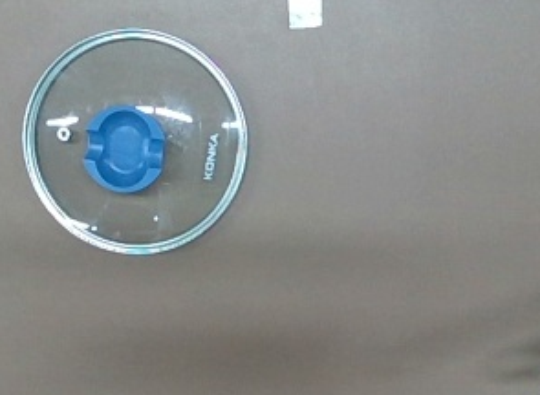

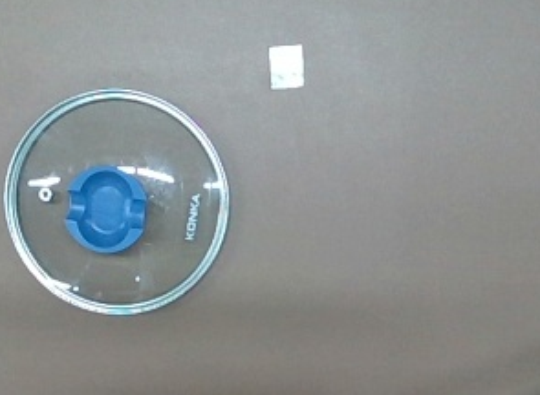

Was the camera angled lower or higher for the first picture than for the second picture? lower
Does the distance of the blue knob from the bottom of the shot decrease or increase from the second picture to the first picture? increase
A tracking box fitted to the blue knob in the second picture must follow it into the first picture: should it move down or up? up
